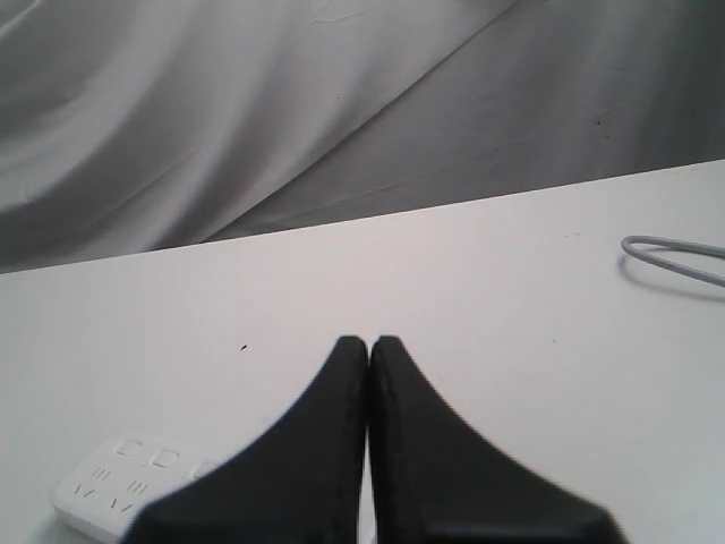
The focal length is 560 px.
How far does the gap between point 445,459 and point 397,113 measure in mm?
1153

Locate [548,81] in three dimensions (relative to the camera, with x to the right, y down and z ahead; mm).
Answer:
(369, -330, 1108)

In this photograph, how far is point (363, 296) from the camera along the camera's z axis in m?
0.57

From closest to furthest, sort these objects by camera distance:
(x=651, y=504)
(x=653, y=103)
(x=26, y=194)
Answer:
1. (x=651, y=504)
2. (x=653, y=103)
3. (x=26, y=194)

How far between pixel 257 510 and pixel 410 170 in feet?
3.95

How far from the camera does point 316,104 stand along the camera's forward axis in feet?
3.91

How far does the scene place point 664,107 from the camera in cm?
108.8

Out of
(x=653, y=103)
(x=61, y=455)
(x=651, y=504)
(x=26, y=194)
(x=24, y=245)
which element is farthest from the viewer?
(x=24, y=245)

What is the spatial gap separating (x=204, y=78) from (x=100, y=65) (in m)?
0.24

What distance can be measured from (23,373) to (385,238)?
0.43 meters

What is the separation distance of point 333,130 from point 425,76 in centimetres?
22.5

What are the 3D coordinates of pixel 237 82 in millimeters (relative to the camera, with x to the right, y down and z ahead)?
(-262, -350, 1182)

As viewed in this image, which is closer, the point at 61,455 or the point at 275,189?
the point at 61,455

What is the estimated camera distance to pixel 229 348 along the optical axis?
1.805ft

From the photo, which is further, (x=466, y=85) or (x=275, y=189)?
(x=275, y=189)

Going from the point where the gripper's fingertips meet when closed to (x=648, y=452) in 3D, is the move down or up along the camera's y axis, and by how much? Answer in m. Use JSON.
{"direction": "down", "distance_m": 0.082}

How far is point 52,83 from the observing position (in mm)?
1253

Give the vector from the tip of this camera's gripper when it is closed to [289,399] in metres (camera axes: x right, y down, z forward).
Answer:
(-0.060, 0.088, 0.332)

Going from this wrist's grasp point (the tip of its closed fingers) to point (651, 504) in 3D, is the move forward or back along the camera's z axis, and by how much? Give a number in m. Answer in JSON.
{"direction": "forward", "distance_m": 0.171}

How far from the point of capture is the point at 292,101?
119.3 centimetres

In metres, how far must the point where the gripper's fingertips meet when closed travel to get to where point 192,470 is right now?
0.30

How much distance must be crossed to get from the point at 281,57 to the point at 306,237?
0.56 m

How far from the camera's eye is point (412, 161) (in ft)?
4.02

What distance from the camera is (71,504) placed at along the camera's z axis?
37.3 centimetres

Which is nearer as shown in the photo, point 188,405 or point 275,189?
point 188,405

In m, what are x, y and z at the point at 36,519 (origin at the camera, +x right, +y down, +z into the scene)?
(-0.238, 0.199, 0.412)

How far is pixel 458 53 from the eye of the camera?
110.6 centimetres
